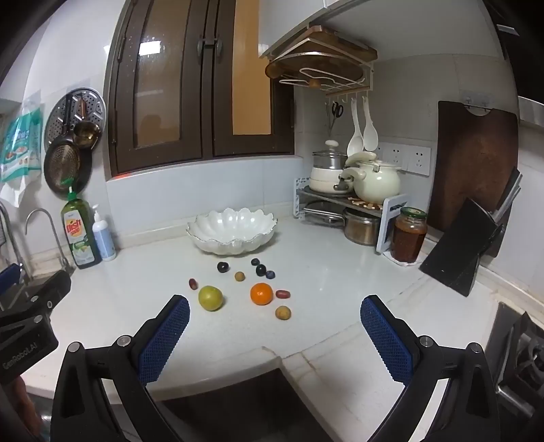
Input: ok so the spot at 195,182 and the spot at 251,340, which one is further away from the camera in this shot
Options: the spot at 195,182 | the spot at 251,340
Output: the spot at 195,182
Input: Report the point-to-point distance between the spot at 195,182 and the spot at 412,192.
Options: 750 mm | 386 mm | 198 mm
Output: 750 mm
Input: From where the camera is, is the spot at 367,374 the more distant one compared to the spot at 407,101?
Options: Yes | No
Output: No
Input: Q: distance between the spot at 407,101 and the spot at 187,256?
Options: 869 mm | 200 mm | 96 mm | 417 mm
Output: 869 mm
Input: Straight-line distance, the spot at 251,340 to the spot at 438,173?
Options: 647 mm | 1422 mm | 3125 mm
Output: 647 mm
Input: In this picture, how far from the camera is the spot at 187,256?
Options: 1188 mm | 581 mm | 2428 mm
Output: 581 mm
